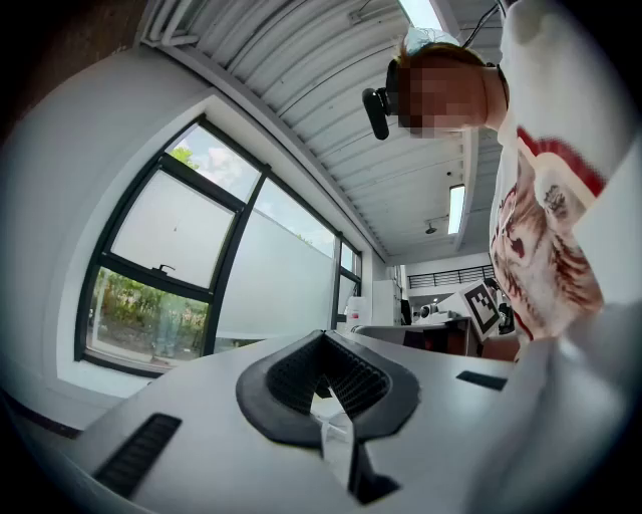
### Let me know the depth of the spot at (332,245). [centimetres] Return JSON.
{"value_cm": 278}

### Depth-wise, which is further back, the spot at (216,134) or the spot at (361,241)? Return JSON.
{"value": "spot at (361,241)"}

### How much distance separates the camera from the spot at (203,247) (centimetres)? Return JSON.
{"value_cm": 105}

